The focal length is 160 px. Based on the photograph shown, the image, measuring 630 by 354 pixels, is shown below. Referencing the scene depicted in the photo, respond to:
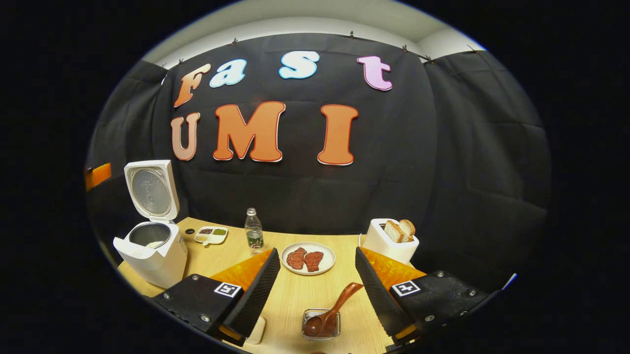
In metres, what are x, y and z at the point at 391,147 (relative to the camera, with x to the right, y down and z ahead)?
(0.337, -0.166, 0.633)

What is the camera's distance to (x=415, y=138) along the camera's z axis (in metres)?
0.620

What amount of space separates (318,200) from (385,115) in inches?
20.91

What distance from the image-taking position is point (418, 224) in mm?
705

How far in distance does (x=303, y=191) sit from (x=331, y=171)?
15.8cm

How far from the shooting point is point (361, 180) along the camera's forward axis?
2.179 feet

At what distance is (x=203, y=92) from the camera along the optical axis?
530 millimetres

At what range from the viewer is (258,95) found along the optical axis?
56.4 centimetres

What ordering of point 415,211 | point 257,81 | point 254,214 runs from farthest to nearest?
point 415,211 > point 257,81 > point 254,214

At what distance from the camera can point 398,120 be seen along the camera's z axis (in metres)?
0.607

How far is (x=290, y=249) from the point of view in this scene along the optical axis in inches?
21.17

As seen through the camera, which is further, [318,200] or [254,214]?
[318,200]

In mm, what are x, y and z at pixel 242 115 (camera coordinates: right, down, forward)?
(-323, -323, 584)

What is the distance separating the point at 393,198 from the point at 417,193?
0.477ft

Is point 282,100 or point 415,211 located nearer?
point 282,100

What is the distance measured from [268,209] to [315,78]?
0.706m

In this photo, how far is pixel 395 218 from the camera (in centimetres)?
70.6

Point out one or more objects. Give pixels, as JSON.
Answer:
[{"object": "water bottle", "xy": [254, 230]}, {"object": "table", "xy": [290, 305]}]
